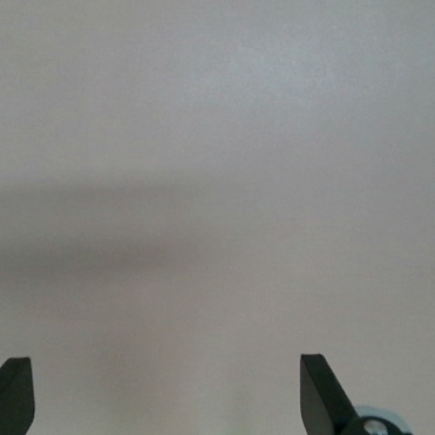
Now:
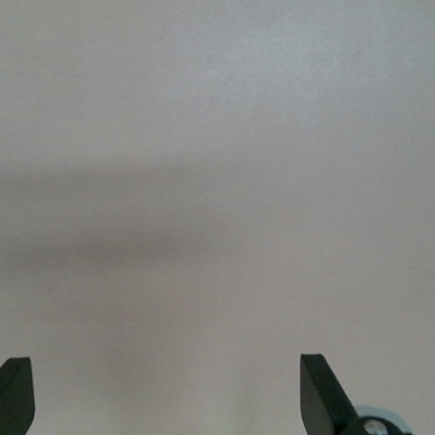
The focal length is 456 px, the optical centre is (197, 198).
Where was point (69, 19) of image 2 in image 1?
[73, 26]
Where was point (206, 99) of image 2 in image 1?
[205, 105]
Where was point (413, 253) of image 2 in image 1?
[403, 258]
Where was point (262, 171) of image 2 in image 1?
[257, 176]
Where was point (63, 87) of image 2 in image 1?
[66, 92]
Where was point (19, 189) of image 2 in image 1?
[20, 191]
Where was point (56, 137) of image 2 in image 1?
[58, 140]
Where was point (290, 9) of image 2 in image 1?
[286, 21]
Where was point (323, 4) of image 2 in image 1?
[317, 16]
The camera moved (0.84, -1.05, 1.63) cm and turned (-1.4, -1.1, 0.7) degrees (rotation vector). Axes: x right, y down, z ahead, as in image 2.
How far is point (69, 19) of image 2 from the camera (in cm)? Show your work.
Match in image 1: (73, 26)
Lens distortion: small
Without the rotation = (73, 26) rotated by (1.4, 1.1, -0.7) degrees = (79, 16)
Disparity in x = 79 - 69 = 10 px
Pixels from centre = 79 - 197 = -118 px
Depth = (focal length × move right - pixels from centre × move ahead) / disparity = (456 × 0.84 - (-118) × 1.63) / 10 = (383.04 - (-192.34)) / 10 = 575.38 / 10 = 57.5 cm
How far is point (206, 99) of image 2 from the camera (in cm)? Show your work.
Match in image 1: (205, 105)
Lens distortion: small
Without the rotation = (205, 105) rotated by (1.4, 1.1, -0.7) degrees = (213, 93)
Disparity in x = 213 - 206 = 7 px, too small to triangulate
Estimated depth ≈ 58.6 cm
